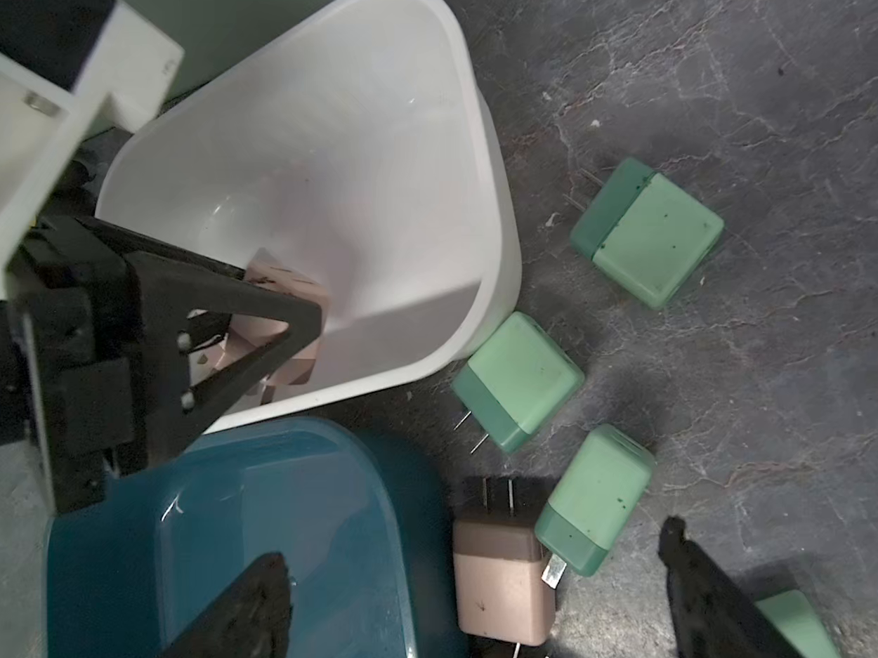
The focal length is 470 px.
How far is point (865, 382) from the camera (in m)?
0.178
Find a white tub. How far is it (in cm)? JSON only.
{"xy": [331, 159], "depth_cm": 29.2}
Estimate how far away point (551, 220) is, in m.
0.233
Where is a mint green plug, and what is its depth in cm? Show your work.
Location: (645, 232)
Opposite edges: (597, 196), (693, 268)
Apparent size = √((693 - 597)² + (268 - 196)²) = 120 px
Real size ≈ 4.7 cm
Depth = focal length · real size / apparent size = 470 · 4.7 / 120 = 18.4 cm
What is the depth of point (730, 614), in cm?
7.3
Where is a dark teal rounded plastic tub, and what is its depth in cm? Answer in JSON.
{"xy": [294, 486], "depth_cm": 28.3}
